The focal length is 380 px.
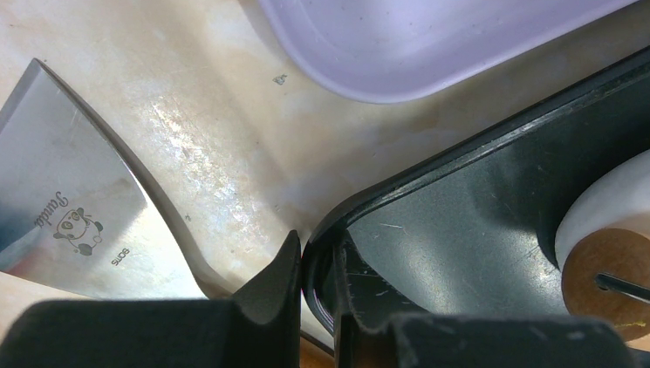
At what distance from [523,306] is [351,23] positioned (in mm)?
157

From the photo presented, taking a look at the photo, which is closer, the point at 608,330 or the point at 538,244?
the point at 608,330

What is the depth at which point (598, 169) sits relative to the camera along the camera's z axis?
0.480 feet

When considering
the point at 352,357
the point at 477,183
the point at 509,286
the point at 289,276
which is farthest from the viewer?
the point at 509,286

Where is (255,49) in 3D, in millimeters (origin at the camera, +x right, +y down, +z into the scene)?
(-21, -41, 115)

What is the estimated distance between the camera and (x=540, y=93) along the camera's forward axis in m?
0.131

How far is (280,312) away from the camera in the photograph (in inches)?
2.94

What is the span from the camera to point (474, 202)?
150mm

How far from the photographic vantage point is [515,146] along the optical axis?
13.8cm

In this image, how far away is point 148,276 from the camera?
15.1 cm

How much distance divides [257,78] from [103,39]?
46 mm

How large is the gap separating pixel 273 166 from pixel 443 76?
64mm

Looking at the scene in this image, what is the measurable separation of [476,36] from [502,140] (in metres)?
0.038

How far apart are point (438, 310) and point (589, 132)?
3.90 inches

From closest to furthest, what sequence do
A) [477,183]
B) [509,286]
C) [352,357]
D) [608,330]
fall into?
[608,330] < [352,357] < [477,183] < [509,286]

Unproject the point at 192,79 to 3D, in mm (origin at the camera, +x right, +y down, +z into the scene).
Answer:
(-42, -33, 118)

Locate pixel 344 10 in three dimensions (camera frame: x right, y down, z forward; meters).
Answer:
(0.006, -0.051, 0.111)

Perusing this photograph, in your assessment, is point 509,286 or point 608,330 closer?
point 608,330

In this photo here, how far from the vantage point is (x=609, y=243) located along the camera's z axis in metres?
0.135

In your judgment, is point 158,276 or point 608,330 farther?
point 158,276

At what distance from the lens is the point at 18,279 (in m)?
0.151

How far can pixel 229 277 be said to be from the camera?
0.161m

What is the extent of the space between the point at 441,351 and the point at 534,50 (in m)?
0.121
